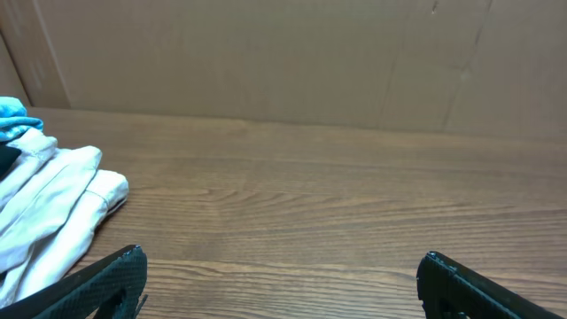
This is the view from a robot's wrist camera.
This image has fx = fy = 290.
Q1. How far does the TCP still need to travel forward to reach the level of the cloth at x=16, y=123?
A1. around 0.215 meters

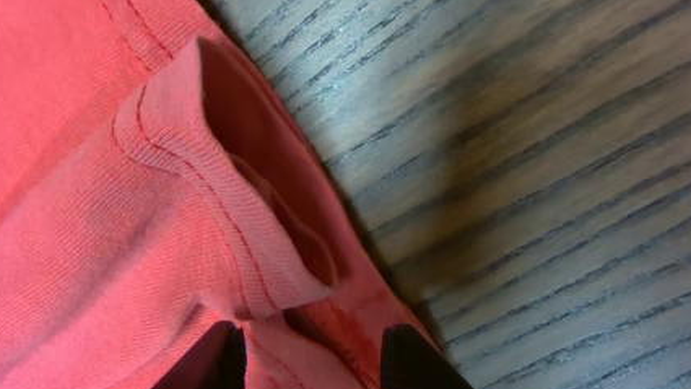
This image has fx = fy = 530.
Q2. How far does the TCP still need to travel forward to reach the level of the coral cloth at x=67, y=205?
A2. around 0.016 meters

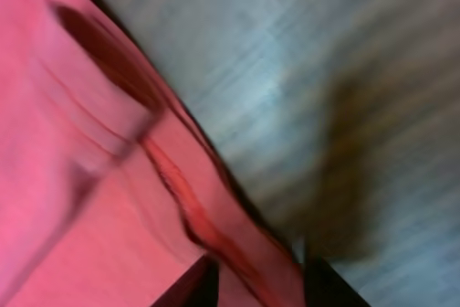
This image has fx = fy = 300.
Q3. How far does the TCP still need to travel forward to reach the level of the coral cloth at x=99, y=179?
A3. around 0.025 meters

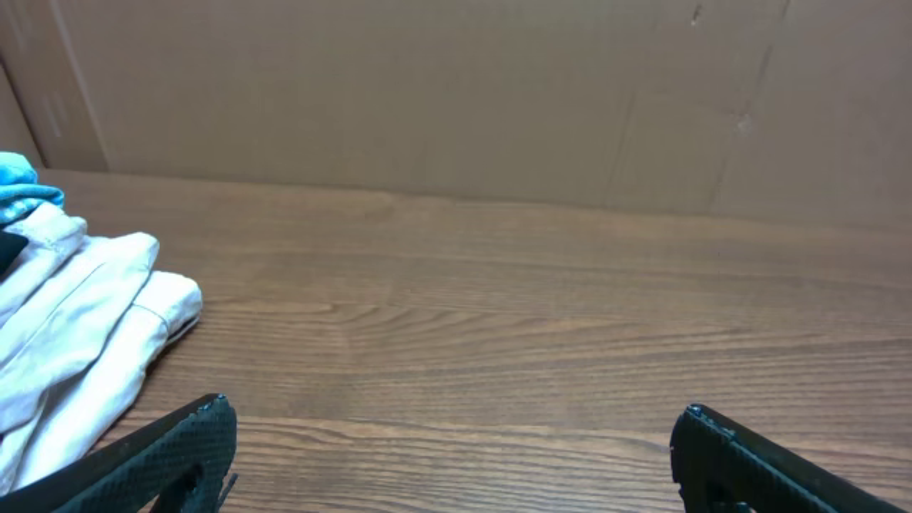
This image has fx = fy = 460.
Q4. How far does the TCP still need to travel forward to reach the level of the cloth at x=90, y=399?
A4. around 0.131 meters

